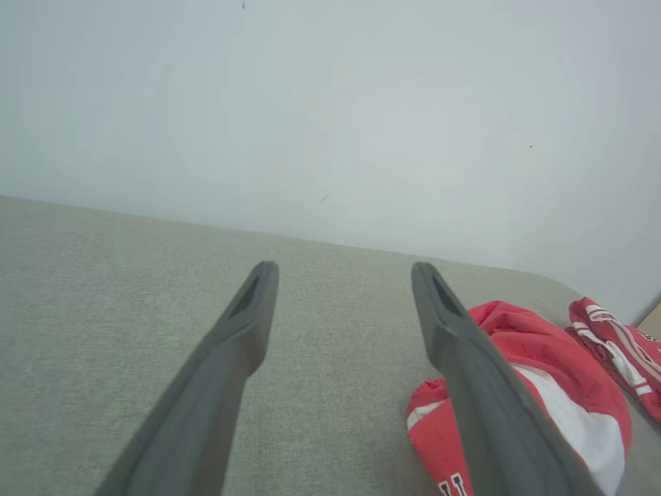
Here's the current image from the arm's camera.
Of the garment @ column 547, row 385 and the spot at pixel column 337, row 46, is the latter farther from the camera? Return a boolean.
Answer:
true
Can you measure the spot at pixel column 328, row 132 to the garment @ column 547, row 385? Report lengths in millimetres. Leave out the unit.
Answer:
472
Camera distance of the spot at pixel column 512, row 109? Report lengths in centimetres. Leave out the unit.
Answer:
61.4
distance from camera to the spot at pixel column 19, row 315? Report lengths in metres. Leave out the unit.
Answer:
0.214
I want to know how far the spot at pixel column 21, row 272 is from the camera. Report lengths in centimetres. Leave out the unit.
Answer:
24.7
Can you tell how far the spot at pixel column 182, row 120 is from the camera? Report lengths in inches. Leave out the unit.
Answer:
19.4
